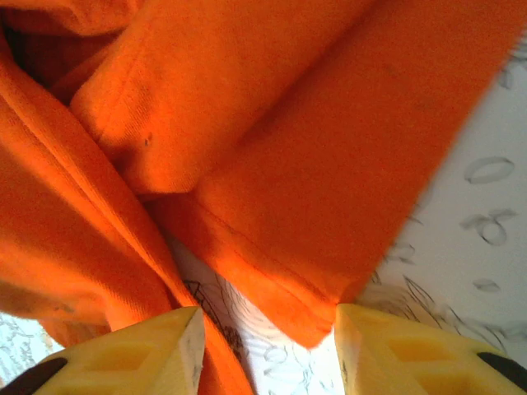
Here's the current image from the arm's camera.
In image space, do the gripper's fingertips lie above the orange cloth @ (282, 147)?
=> no
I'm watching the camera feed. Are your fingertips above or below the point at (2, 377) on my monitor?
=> above
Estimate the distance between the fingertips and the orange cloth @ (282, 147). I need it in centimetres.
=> 5.0
